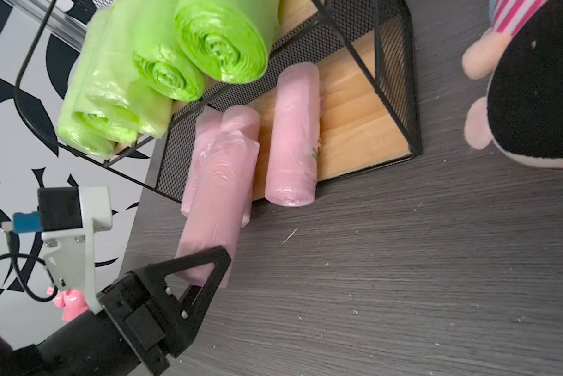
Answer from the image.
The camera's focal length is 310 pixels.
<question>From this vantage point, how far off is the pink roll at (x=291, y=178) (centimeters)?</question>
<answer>Approximately 30 cm.</answer>
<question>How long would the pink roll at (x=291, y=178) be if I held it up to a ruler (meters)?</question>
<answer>Approximately 0.14 m.</answer>
